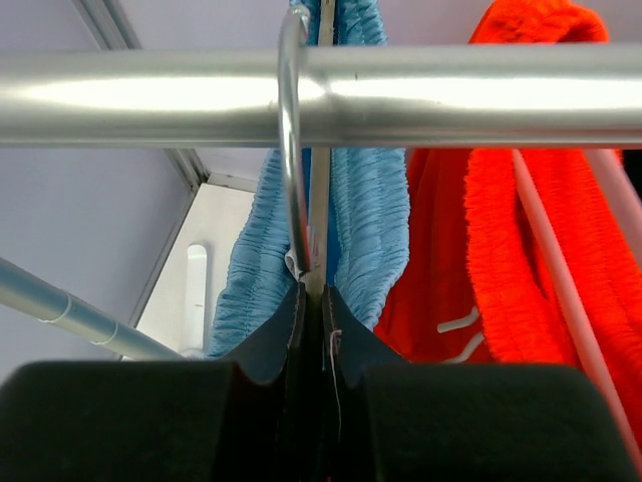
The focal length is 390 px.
Give me the range from the camera to the orange shorts at pixel 494,241. Tell me briefly.

Estimated at 8.5 in.

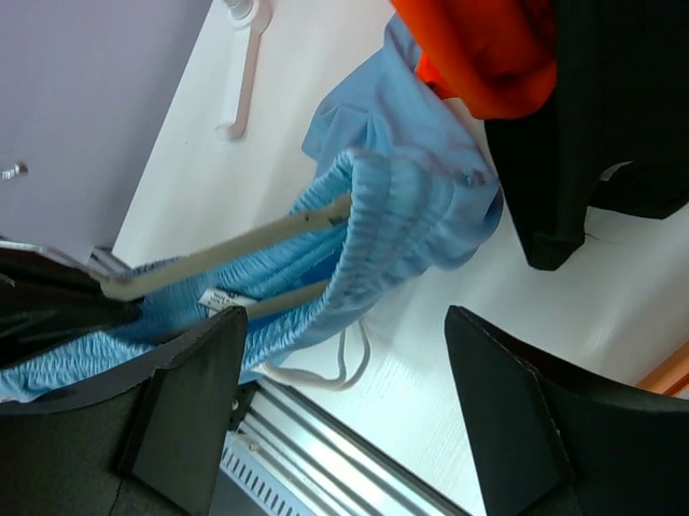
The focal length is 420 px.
Give me the range from the camera to point 153,54. Tell me briefly.

Estimated at 25.3 in.

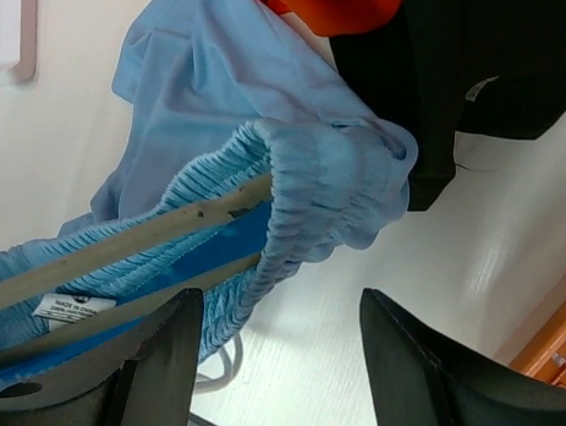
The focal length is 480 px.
Give me the range from the camera to point 481,322. Tell me briefly.

Estimated at 13.7 in.

